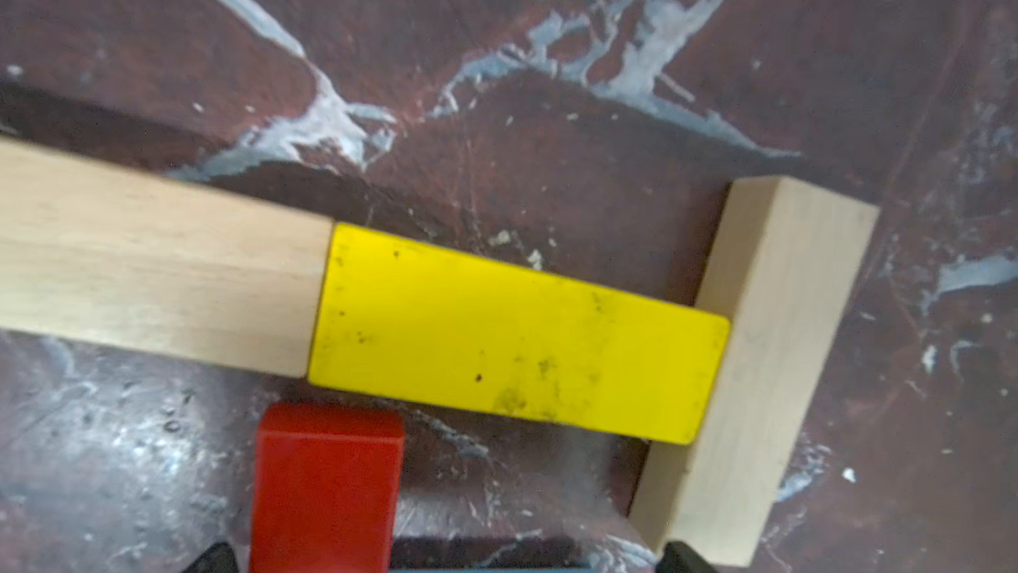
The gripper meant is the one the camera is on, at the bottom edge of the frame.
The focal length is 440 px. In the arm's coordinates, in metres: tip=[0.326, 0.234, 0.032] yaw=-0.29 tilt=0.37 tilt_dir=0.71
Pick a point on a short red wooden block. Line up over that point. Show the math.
Short red wooden block: pixel (320, 553)
Spot straight below the gripper: (434, 511)
Error right in the picture ~ -0.027 m
Error up in the picture ~ 0.002 m
Picture right, in the arm's axes = (cos(yaw), sin(yaw)) = (cos(-0.29), sin(-0.29)) = (0.958, -0.286)
Picture up, in the arm's axes = (-sin(yaw), cos(yaw)) = (0.286, 0.958)
Move = error right * picture right + error up * picture up = -0.027 * (0.958, -0.286) + 0.002 * (0.286, 0.958) = (-0.025, 0.010) m
Target = tip + move = (0.326, 0.234) + (-0.025, 0.010) = (0.301, 0.244) m
Distance to move = sqrt((-0.025)**2 + 0.010**2) = 0.027 m
Lined up before moving (within 0.02 m)? 0.027 >= 0.02, so no
